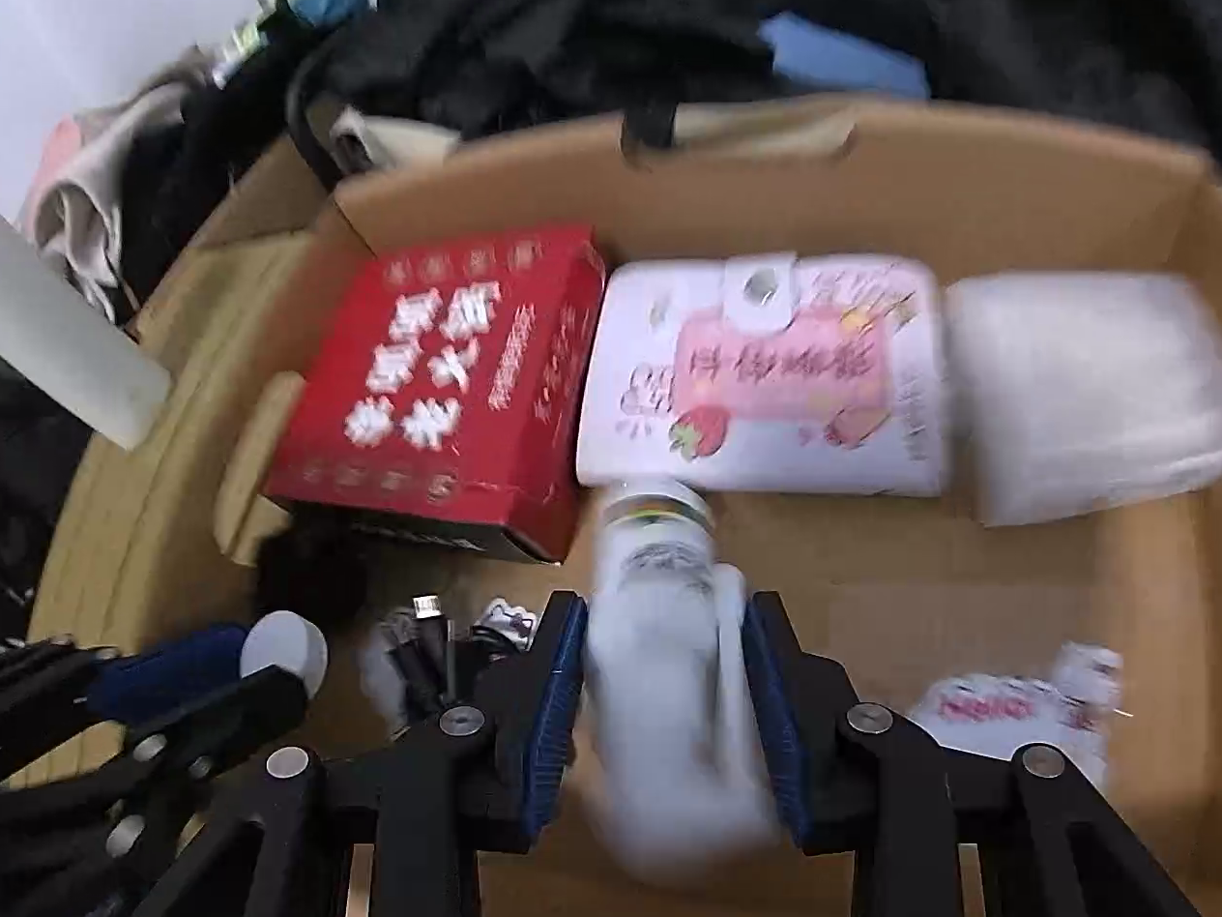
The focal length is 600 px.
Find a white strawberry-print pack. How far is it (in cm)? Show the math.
Position in the image: (761, 377)
Edges: (588, 367), (946, 378)
Size in the image = √((946 − 588)² + (378 − 367)²) = 358 px
Actual size ≈ 10.2 cm
Distance = focal length × actual size ÷ size in the image = 600 × 10.2 ÷ 358 = 17.1 cm
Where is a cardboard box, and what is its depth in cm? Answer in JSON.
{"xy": [1012, 184], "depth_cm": 13.6}
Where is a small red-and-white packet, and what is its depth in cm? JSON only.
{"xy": [1012, 697], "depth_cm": 12.2}
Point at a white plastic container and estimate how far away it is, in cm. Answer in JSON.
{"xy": [1091, 388], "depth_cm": 11.8}
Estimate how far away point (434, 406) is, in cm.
16.4
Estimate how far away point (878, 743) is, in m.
0.070
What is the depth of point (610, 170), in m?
0.165
